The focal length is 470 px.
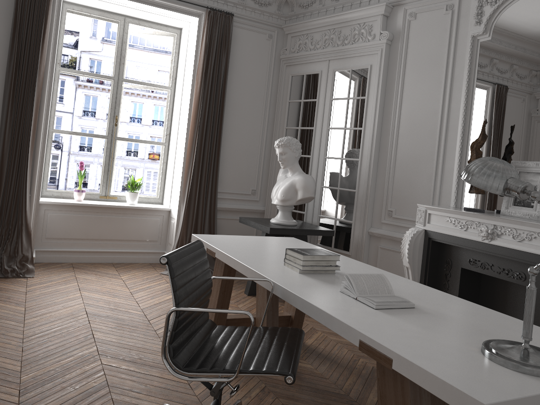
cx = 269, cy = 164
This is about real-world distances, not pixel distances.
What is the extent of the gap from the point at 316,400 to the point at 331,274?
0.75 m

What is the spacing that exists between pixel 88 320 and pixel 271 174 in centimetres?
293

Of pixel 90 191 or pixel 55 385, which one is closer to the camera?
pixel 55 385

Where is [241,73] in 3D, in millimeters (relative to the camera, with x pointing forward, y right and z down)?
(5820, -352, -1137)

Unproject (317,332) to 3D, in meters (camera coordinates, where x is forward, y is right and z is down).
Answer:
(3.87, 0.40, 1.39)

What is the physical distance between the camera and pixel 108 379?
2.69 m

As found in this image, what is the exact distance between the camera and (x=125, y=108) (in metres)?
8.61

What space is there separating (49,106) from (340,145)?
10.2 feet

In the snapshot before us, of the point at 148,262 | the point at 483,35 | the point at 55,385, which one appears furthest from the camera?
the point at 148,262

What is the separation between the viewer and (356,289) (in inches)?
85.5

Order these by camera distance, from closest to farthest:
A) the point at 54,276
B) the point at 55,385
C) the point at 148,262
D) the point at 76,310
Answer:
the point at 55,385 → the point at 76,310 → the point at 54,276 → the point at 148,262

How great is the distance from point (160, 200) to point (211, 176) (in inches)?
37.0

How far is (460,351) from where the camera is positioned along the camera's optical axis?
161cm

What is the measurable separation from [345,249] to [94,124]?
5.49 m

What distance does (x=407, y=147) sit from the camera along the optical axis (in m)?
4.60

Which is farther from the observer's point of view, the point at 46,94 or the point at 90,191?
the point at 90,191

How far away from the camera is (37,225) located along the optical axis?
17.0 ft

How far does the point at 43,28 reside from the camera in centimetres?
473

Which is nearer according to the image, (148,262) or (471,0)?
(471,0)

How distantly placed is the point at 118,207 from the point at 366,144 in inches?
116

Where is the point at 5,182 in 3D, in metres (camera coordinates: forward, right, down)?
(4.62, -2.63, 0.17)

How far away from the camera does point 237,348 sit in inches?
78.4

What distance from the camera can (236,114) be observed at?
5.81 meters
